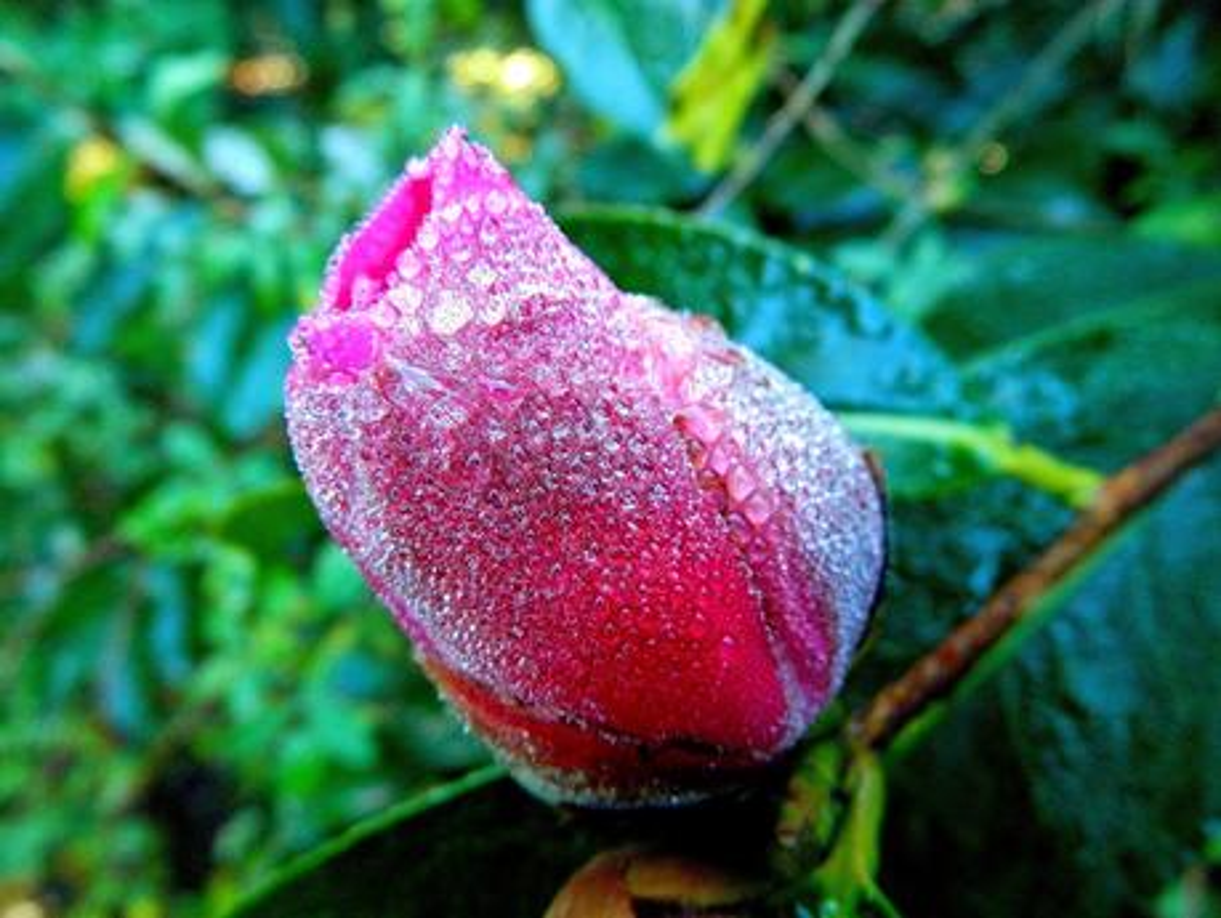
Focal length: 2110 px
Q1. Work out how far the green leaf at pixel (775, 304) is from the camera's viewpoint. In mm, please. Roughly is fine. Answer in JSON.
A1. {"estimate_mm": 136}

